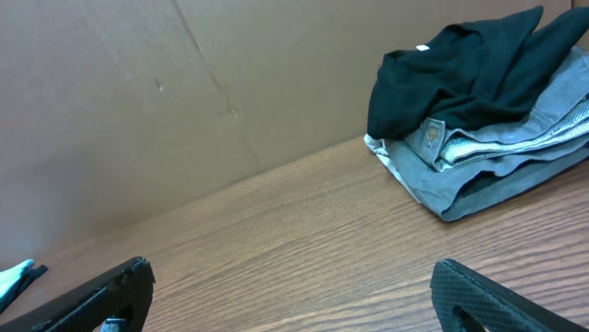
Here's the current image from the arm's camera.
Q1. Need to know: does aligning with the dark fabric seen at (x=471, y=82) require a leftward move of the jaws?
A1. No.

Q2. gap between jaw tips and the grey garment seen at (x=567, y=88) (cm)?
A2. 37.8 centimetres.

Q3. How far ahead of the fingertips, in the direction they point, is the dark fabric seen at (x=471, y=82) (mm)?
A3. 303 millimetres.

